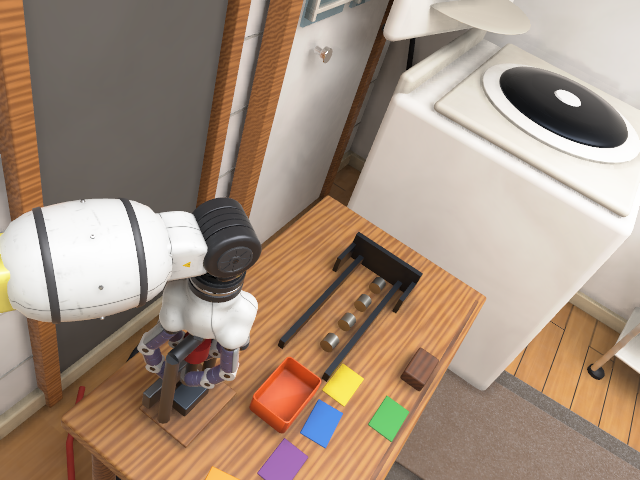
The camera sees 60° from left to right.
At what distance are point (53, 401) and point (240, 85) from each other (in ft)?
3.83

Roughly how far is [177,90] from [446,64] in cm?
105.6

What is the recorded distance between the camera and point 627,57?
219.4 centimetres

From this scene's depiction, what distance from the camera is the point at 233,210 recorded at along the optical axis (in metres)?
0.76

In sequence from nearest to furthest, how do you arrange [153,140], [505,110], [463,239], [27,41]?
[27,41]
[153,140]
[505,110]
[463,239]

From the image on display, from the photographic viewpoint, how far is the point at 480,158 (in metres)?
1.75

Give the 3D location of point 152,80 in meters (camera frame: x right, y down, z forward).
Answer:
(-0.410, -0.390, 1.356)

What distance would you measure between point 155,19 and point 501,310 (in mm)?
1477

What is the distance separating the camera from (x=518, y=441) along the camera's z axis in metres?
2.13

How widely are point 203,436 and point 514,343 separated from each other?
1.36 meters

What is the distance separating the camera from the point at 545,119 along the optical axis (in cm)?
179.4

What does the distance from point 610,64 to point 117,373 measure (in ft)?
7.13

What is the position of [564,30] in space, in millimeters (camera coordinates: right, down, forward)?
(999, -856, 2265)

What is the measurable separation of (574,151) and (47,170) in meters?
1.50

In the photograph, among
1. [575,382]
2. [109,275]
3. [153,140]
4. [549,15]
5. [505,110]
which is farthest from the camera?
[575,382]

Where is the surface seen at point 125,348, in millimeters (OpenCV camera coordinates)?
(-702, 392, 2001)

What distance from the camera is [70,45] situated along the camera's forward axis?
1.09 m

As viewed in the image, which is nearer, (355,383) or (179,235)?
(179,235)

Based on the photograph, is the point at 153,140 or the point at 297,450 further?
the point at 153,140

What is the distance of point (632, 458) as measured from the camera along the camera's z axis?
2242 mm

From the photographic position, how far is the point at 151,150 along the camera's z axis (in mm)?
1517

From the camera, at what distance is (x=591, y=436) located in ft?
7.43

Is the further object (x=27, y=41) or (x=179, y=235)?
(x=27, y=41)
